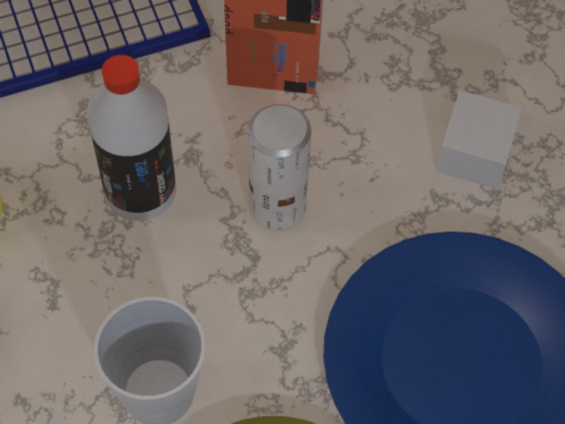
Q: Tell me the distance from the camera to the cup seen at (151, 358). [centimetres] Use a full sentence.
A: The cup seen at (151, 358) is at a depth of 103.6 cm.
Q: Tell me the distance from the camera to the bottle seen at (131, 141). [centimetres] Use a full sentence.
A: The bottle seen at (131, 141) is at a depth of 99.8 cm.
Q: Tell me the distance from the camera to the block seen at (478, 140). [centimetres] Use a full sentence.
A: The block seen at (478, 140) is at a depth of 111.0 cm.
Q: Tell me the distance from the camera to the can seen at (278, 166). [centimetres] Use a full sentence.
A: The can seen at (278, 166) is at a depth of 100.8 cm.
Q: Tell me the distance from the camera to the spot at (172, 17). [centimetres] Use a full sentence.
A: The spot at (172, 17) is at a depth of 120.9 cm.
